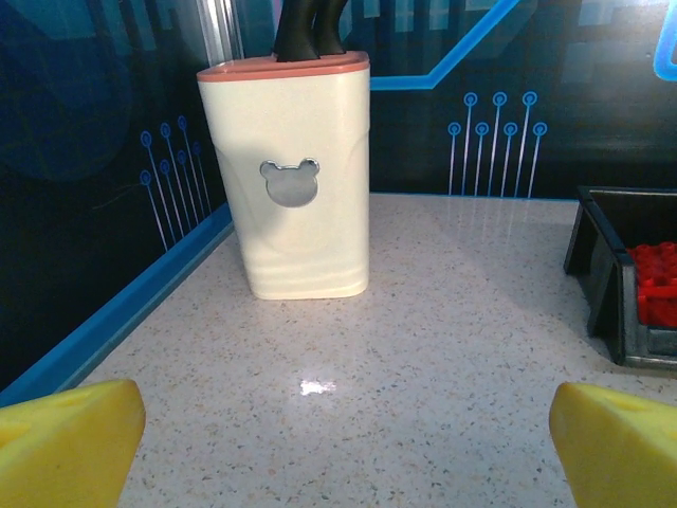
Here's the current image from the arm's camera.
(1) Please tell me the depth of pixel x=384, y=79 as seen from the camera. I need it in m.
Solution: I'd say 0.568 metres.
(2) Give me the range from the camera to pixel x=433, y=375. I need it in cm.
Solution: I'd estimate 30.3 centimetres.
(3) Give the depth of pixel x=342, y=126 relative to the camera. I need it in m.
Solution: 0.307 metres or so.
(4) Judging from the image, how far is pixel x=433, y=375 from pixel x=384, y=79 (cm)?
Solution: About 42.3 centimetres, straight-line.
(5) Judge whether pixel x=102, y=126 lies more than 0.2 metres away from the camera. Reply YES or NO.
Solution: YES
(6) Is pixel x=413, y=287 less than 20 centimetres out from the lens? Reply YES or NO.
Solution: NO
